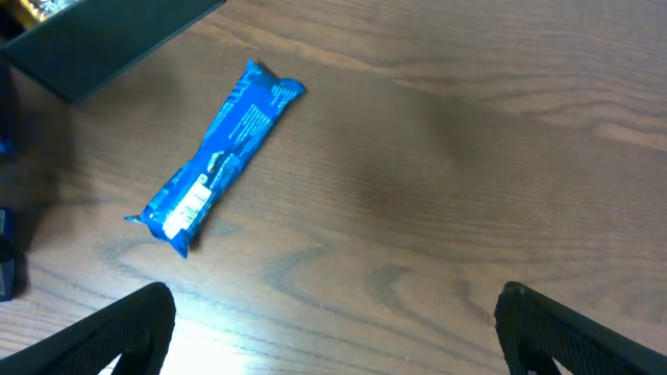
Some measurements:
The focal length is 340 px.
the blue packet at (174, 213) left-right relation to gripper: left
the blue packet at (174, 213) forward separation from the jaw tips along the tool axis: 0.16 m
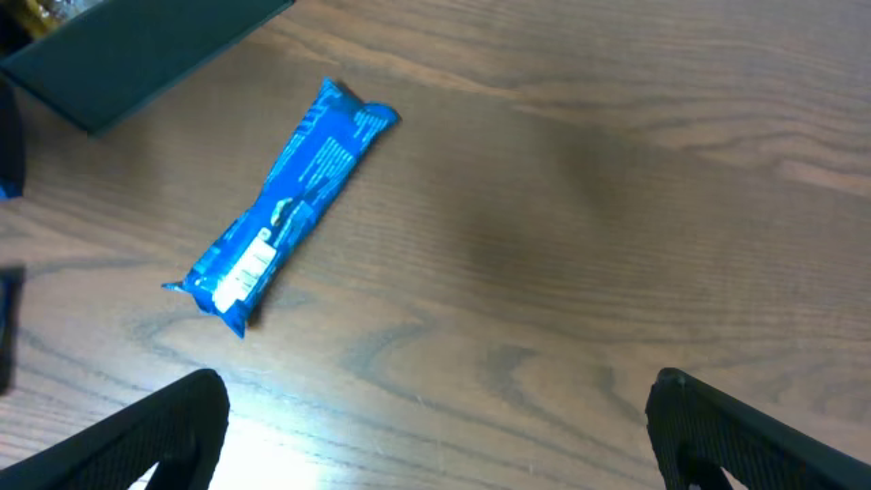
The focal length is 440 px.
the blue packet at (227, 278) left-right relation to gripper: left
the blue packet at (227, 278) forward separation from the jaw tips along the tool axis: 0.16 m
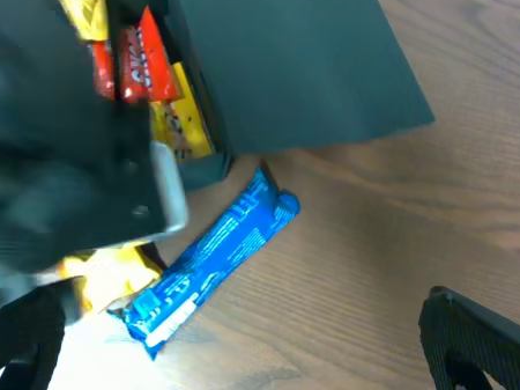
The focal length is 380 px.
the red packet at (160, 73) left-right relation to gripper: left
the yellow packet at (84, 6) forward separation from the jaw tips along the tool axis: 0.27 m
